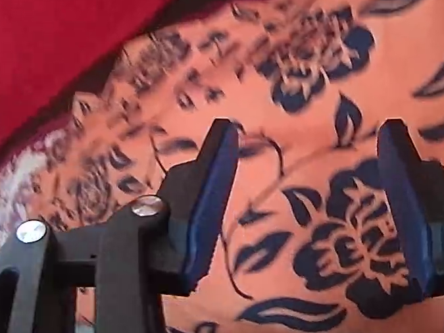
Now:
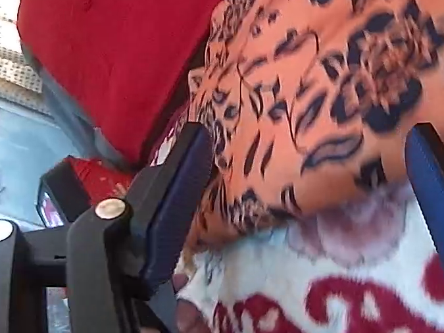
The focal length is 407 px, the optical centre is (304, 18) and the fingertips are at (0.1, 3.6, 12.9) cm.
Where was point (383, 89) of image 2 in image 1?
[381, 263]
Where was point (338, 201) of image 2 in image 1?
out of view
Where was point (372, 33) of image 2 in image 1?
[366, 184]
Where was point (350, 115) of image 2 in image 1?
[326, 277]
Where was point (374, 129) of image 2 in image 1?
[363, 309]
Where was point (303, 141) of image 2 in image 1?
[247, 285]
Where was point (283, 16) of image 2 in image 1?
[228, 100]
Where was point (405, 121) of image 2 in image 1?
[406, 314]
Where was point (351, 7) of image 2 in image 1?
[335, 134]
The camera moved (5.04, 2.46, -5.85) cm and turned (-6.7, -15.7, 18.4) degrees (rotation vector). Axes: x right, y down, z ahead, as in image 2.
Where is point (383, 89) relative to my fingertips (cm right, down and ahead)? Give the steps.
Same point in image 1: (381, 263)
Lens distortion: too large to triangulate
Estimated depth ≈ 17.9 cm
Right of the camera = (x - centre x) × depth / focal length = (383 - 304) × 17.9 / 407 = 3.5 cm
Down from the camera = (y - centre y) × depth / focal length = (89 - 18) × 17.9 / 407 = 3.1 cm
Offset = (right, down, depth) - fingertips = (3.5, 3.1, 17.9) - (0.1, 3.6, 12.9) = (3.4, -0.5, 5.0) cm
Between the fingers? no
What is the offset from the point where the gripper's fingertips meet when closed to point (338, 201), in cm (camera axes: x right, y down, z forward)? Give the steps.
Same point in image 1: out of view, so can't triangulate
Estimated depth ≈ 19.8 cm
Right of the camera ≈ 1.8 cm
Down from the camera ≈ 9.6 cm
Offset = (right, down, depth) - fingertips = (1.8, 9.6, 19.8) - (0.1, 3.6, 12.9) = (1.7, 6.0, 6.9) cm
Between the fingers? no
